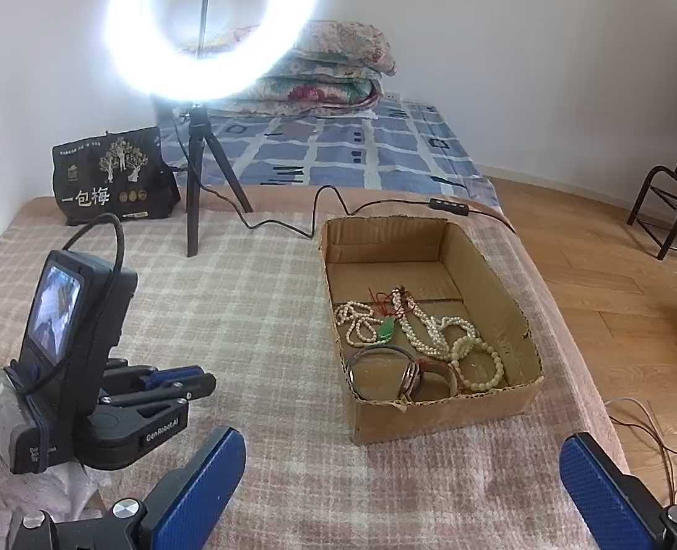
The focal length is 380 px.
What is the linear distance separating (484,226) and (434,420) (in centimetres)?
41.8

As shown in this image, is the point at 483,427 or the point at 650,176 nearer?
the point at 483,427

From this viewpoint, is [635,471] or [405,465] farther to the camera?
[635,471]

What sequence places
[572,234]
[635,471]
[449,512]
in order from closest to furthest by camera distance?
[449,512] → [635,471] → [572,234]

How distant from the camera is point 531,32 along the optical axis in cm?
126.8

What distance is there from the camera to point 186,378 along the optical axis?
0.854 feet

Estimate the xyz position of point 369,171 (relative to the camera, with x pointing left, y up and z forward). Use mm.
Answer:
(-60, 221, 790)

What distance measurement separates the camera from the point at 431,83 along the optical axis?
1.491 m

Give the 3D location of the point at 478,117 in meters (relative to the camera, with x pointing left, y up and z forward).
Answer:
(-0.608, 0.740, 1.557)

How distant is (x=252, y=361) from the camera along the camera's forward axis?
0.350 metres

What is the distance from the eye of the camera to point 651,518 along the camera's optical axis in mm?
48

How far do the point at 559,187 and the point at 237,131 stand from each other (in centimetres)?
156.5

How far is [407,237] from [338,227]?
0.288ft

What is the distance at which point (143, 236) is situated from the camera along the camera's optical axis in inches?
20.86

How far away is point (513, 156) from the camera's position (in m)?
1.646

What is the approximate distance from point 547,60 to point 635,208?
0.846 m

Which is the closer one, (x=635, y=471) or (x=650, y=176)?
(x=635, y=471)

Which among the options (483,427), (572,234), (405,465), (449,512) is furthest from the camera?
(572,234)

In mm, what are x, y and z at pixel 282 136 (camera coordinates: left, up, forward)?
(159, 373, 977)

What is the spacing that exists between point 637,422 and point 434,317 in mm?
678

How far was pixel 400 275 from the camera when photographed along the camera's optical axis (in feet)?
1.514

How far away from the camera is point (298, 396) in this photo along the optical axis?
0.321 m

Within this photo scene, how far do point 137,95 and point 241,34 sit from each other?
1.212 feet
